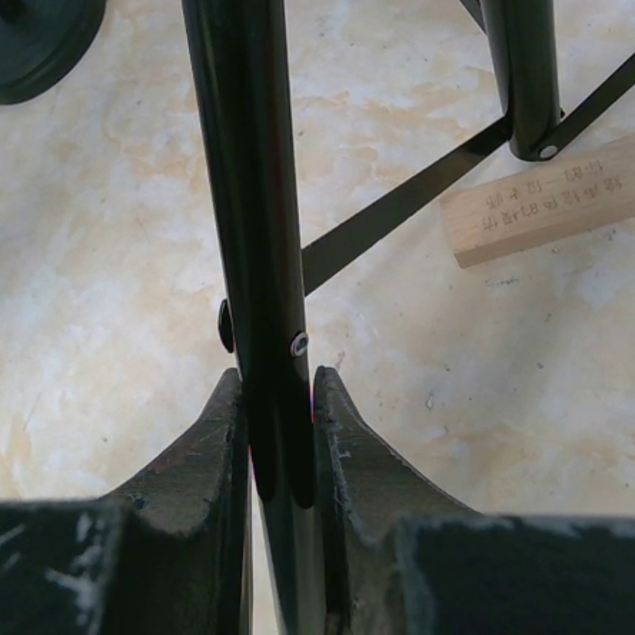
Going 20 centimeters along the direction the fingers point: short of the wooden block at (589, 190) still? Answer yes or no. No
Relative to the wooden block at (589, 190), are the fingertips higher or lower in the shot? In the shot, the fingertips appear lower than the wooden block at (589, 190).
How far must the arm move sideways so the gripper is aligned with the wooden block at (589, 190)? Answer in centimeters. Should be 10.3 centimeters right.
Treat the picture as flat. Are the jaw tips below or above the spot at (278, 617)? In the picture, the jaw tips are above the spot at (278, 617).
